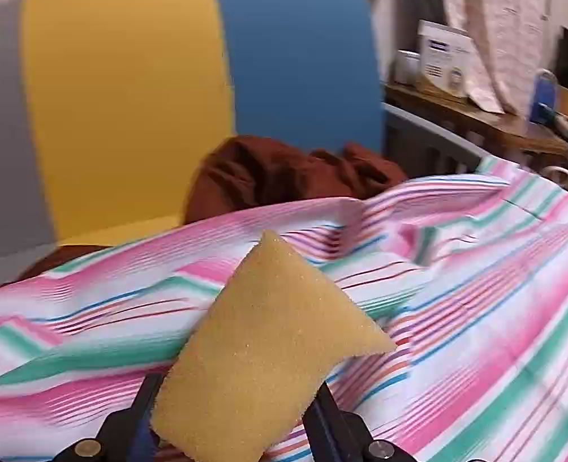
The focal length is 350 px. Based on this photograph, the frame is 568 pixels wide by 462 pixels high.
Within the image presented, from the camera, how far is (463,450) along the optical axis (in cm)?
12.7

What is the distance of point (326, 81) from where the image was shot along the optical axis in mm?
704

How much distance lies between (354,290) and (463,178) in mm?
248

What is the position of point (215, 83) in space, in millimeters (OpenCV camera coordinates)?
(-119, -284, 611)

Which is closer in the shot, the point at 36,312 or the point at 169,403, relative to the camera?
the point at 169,403

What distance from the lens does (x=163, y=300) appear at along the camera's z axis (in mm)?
161

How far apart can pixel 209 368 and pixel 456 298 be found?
191 mm

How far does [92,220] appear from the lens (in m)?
0.597

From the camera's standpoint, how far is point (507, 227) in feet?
1.240

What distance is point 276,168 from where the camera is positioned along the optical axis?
16.56 inches

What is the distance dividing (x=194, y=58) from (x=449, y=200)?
512 mm

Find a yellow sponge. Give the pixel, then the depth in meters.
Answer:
(269, 353), 0.098 meters

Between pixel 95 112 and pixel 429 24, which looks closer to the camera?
pixel 95 112

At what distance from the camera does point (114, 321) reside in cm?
14.4

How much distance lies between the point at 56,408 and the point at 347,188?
13.61 inches

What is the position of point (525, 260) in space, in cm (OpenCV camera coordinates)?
(23.2, 1.6, 27.2)

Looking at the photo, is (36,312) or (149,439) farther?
(36,312)

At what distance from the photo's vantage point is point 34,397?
0.122 m
